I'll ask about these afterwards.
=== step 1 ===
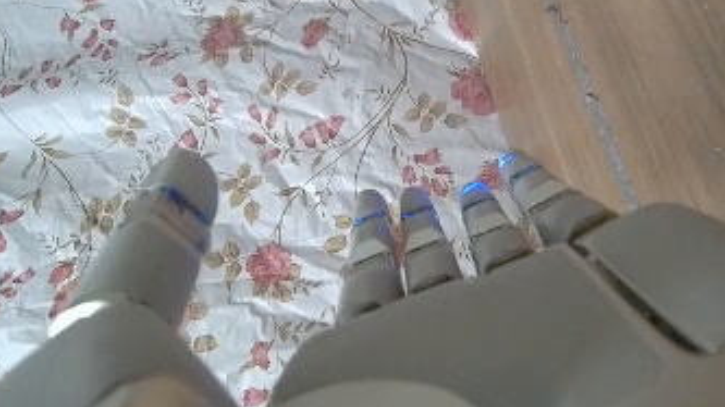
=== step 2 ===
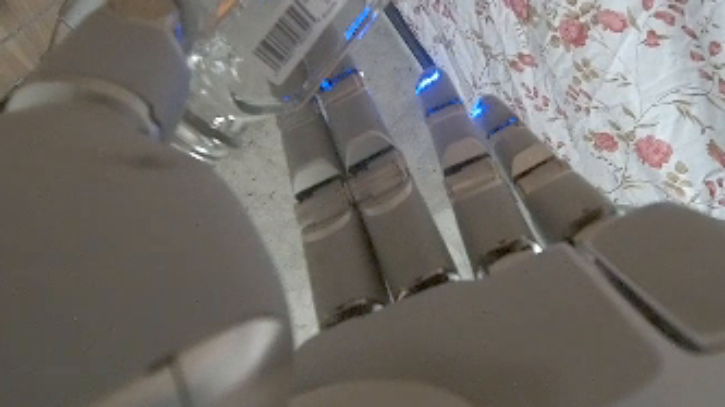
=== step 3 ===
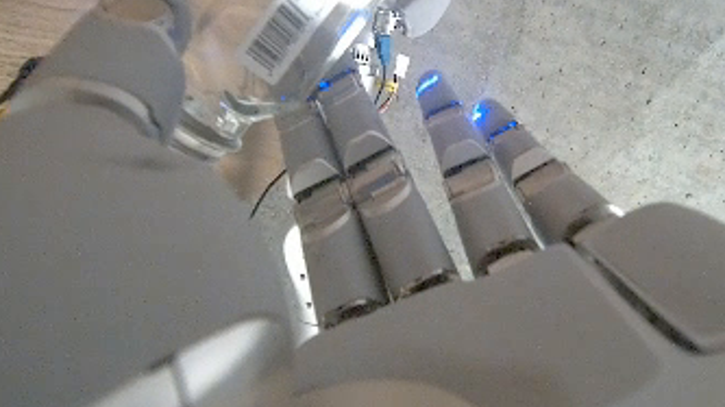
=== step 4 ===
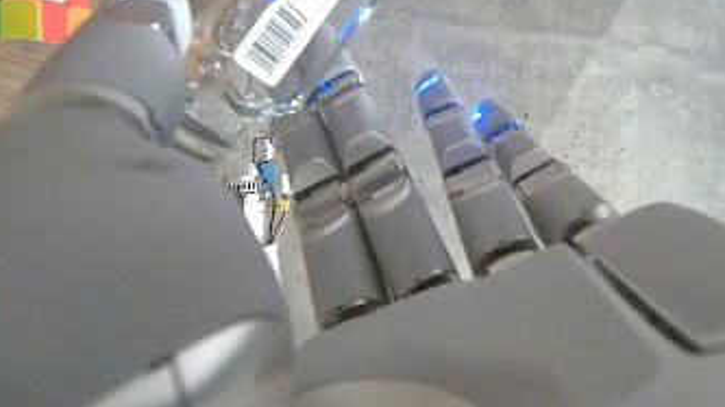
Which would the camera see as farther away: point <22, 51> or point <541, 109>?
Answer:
point <541, 109>
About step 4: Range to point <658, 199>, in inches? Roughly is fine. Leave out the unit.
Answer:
39
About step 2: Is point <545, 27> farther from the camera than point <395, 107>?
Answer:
No
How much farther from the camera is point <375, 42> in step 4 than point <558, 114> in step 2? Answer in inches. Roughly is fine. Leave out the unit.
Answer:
6
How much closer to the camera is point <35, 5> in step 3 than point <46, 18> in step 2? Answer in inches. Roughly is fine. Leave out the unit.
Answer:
15
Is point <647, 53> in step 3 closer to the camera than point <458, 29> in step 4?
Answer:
Yes
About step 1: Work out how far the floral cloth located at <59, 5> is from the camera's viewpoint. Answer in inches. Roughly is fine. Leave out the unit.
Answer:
27
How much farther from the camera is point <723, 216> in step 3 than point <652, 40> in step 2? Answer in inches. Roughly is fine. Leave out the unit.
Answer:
12
